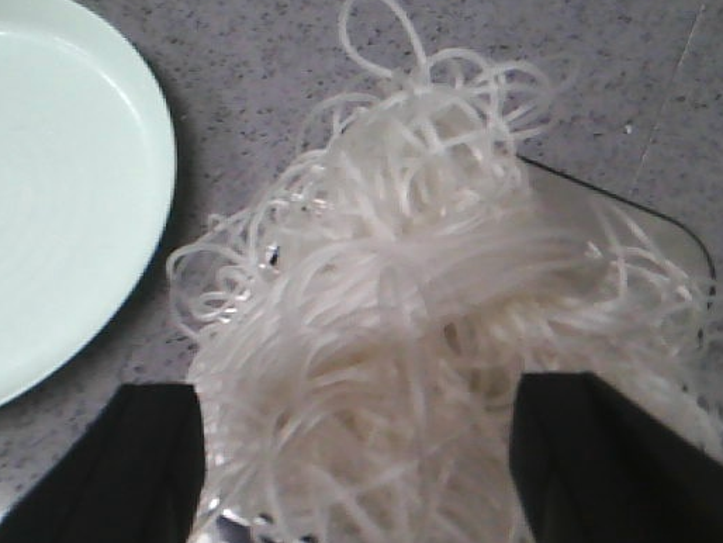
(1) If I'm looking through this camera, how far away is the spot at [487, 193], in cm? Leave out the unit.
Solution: 17.8
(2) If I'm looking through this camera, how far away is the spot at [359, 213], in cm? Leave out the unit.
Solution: 18.3
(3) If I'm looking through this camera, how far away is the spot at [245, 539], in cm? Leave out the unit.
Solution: 21.1
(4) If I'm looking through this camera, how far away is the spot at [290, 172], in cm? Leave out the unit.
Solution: 27.7
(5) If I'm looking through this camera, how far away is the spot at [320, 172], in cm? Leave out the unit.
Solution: 22.6
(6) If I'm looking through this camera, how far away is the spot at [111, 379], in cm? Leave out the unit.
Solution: 24.5
